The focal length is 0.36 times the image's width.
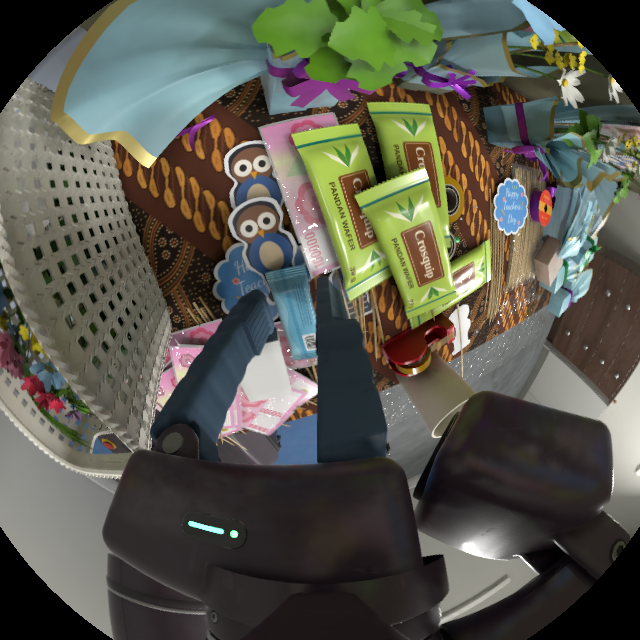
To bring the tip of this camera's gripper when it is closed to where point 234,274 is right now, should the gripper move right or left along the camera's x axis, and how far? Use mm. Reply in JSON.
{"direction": "left", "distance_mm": 76}

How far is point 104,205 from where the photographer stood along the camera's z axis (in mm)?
93

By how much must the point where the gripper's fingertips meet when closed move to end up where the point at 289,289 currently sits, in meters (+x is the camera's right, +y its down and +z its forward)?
(-0.026, -0.007, 0.006)

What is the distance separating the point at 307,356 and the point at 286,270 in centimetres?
9.8

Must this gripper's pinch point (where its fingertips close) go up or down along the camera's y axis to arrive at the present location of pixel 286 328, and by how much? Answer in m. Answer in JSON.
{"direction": "down", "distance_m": 0.028}

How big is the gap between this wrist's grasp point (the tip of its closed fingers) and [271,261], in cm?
5.3

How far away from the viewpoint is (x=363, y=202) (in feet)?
0.553

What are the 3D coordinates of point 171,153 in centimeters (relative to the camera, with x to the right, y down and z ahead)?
(-12.5, -14.0, 12.8)

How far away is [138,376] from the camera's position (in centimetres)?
10.8

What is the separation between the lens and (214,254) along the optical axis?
0.185m

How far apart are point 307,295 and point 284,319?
33 millimetres

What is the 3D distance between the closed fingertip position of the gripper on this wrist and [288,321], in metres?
0.043

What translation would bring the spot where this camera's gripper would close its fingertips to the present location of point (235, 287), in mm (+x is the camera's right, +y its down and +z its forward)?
(-77, -10, 7)

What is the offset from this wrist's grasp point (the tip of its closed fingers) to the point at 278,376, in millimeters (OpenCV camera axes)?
(-41, 76, 30)

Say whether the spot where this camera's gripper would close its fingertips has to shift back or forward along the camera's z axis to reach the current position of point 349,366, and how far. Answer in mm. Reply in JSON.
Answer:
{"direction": "back", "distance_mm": 105}

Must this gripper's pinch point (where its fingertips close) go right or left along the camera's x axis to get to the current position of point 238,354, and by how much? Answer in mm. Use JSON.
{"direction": "left", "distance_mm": 52}

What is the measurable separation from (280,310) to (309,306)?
0.089 feet

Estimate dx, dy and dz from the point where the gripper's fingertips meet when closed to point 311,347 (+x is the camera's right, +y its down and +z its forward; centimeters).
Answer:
(-0.8, 4.8, 4.1)

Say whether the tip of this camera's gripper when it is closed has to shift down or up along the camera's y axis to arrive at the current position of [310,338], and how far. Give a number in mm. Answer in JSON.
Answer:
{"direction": "down", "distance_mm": 38}

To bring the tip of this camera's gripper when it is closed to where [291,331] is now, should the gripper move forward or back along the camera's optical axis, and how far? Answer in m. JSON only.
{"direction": "forward", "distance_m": 0.030}
